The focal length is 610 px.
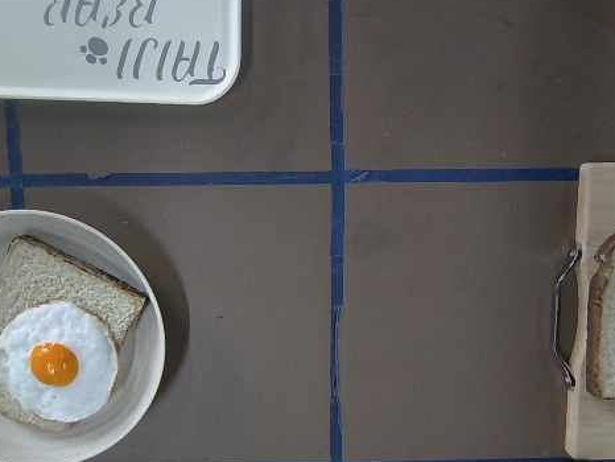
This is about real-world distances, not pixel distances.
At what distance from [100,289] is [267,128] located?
0.174m

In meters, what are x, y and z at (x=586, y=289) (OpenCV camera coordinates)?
(0.219, 0.046, 0.470)

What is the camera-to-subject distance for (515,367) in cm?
48.9

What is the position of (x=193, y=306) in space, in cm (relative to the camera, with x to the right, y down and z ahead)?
(-9.0, 6.0, 48.3)

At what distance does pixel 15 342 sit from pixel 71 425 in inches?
3.12

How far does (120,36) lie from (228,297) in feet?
0.696

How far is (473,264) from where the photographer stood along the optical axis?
1.577ft

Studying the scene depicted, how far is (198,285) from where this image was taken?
1.579ft

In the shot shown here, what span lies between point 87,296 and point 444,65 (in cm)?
32.0

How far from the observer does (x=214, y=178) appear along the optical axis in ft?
1.552

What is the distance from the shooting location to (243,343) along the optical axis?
48.6 centimetres

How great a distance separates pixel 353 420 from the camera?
0.493 meters

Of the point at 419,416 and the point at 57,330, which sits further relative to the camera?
the point at 419,416

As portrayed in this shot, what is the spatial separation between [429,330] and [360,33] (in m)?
0.237

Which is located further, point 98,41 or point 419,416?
point 419,416

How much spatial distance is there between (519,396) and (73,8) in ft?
1.505

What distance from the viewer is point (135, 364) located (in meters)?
0.486

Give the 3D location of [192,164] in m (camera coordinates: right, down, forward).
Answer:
(-0.088, -0.051, 0.472)

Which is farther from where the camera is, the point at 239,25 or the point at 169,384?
the point at 169,384

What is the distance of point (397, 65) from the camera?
0.465 meters

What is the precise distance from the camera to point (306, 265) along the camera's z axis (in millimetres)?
480
